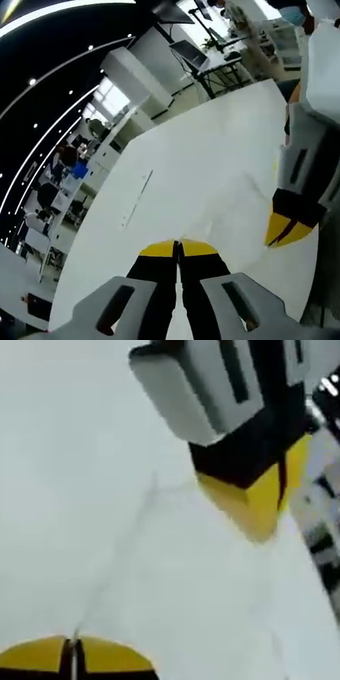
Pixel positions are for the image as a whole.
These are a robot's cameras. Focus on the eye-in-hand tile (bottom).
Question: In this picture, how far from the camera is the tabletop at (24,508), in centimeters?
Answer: ~27.9 centimeters

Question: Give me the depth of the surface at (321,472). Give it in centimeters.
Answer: ~258.1 centimeters

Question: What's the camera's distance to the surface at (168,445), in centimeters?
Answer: ~63.4 centimeters

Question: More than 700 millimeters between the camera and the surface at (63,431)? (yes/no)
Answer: no

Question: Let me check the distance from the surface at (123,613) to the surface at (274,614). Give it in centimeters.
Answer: ~40.8 centimeters

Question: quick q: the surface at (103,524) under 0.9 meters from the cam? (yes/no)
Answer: yes

